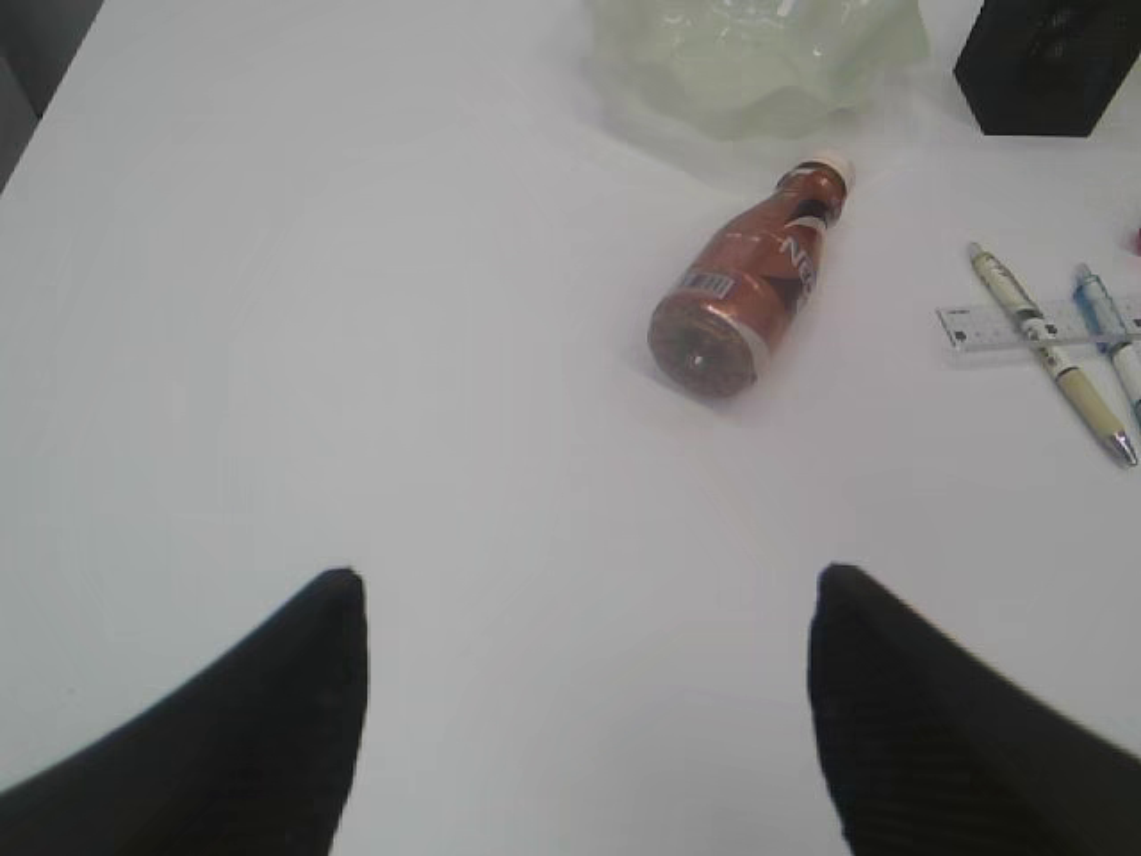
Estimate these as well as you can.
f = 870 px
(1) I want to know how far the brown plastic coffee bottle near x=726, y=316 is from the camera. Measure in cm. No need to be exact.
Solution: 38
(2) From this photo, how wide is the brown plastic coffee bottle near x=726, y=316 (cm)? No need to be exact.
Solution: 5
